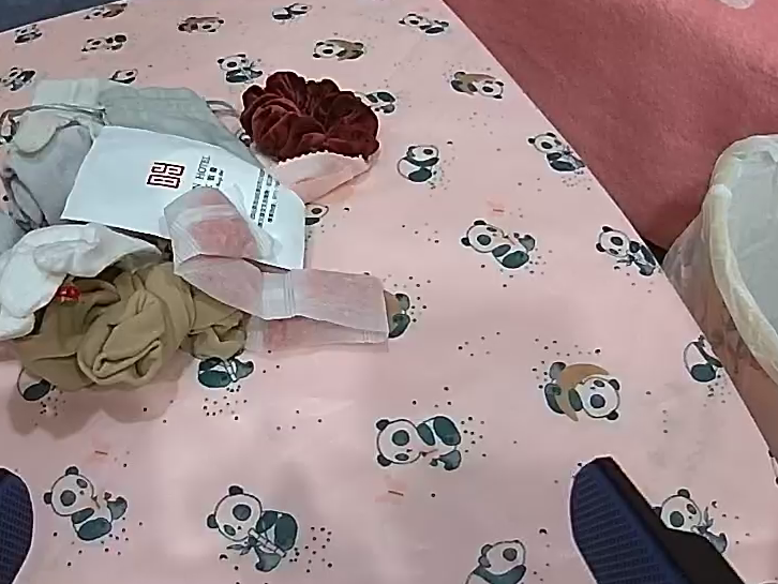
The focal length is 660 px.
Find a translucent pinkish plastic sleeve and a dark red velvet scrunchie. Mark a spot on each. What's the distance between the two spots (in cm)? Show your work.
Translucent pinkish plastic sleeve: at (287, 285), depth ≈ 28.2 cm
Dark red velvet scrunchie: at (309, 114), depth ≈ 36.4 cm
Difference across the image ≈ 9.6 cm
Depth difference = 36.4 - 28.2 = 8.2 cm
Straight-line distance = √(difference across the image² + depth difference²) = √(9.6² + 8.2²) = 12.6 cm
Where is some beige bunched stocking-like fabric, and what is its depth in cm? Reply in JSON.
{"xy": [126, 339], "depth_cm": 24.7}
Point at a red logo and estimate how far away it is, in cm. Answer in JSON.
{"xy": [164, 176], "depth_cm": 29.8}
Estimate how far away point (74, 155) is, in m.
0.317
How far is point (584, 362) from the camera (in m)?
0.269
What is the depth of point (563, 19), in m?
0.499
